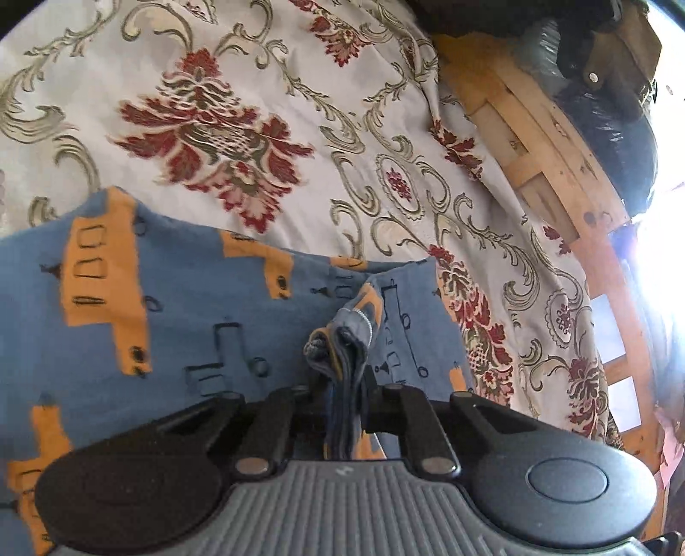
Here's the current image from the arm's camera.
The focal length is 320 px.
| distance to the point at [406, 248] minus distance to the patterned bedspread at [266, 129] | 6 centimetres |
| the point at [406, 248] to the patterned bedspread at [266, 129] dist | 17 centimetres |
| the point at [135, 403] or the point at [147, 86] in front | the point at [135, 403] |
| depth to the point at [484, 192] | 39 centimetres |
| lens-to-point at [424, 75] distance | 39 centimetres |
| sensor-to-point at [221, 263] distance | 16 centimetres |
| the point at [600, 365] camera range | 36 centimetres |
| distance between the point at [221, 263] and the point at [600, 365] | 51 centimetres |
